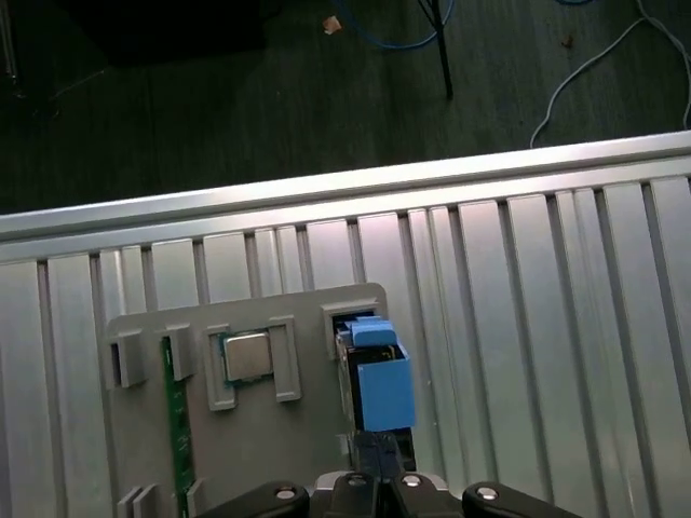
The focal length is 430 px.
Query: Jaw opening for the square chip near (246,354)? In cm, please. Roughly is fine. Just the number.
Result: 3
Query: What's the depth to the green memory stick near (178,426)? In cm, please. Roughly is fine. Just the number.
Result: 29
Query: How far is the green memory stick near (178,426) located from the square chip near (246,354)? In cm, please. Roughly is fine. Just the number.
Result: 7
